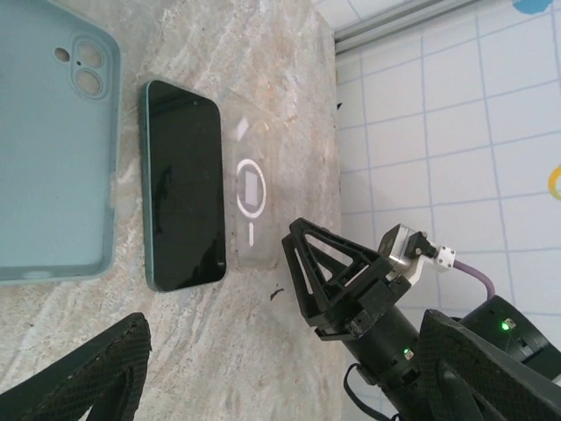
The camera sees the spot at pixel [203, 381] at a depth of 25.8cm.
The camera sees the spot at pixel [455, 163] at a depth of 48.8cm.
Relative to the camera, the spot at pixel [413, 352] sits at a depth of 26.8cm.
From where the picture was taken, the spot at pixel [119, 79] is about 21.6cm away.
The distance from the spot at pixel [119, 113] to the spot at pixel [413, 352] is 27.3cm.
The depth of the spot at pixel [141, 347] is 9.1cm.
Relative to the camera, the spot at pixel [119, 113] sits at a depth of 21.3cm.
